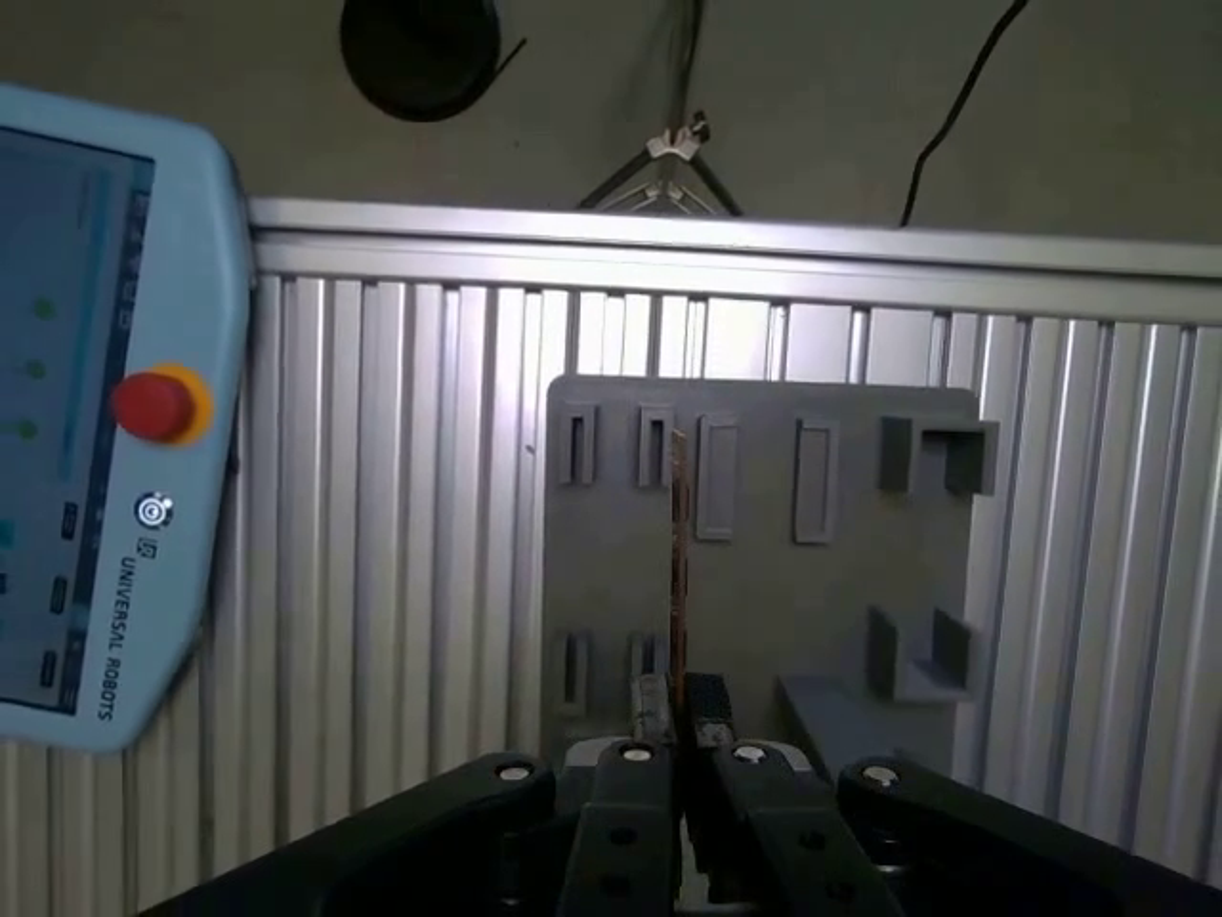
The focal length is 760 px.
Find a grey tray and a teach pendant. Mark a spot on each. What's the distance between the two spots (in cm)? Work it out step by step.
Grey tray: pixel (762, 602), depth ≈ 36.8 cm
Teach pendant: pixel (79, 421), depth ≈ 34.2 cm
Difference in the image plane ≈ 32.9 cm
Depth difference = 36.8 - 34.2 = 2.6 cm
Straight-line distance = √(difference in the image plane² + depth difference²) = √(32.9² + 2.6²) = 33.0 cm
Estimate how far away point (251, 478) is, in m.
0.372
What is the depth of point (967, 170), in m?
1.139
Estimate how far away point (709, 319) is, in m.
0.363
